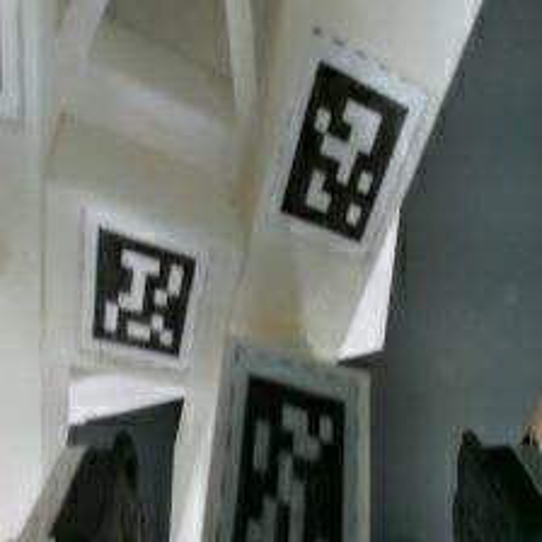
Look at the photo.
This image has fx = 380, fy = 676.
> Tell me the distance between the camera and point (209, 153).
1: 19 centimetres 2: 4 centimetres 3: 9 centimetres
3
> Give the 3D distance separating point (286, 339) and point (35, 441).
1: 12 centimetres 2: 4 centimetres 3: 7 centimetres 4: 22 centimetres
3
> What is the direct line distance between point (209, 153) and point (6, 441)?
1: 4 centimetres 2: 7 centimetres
2
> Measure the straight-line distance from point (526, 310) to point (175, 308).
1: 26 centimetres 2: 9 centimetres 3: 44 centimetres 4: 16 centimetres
1
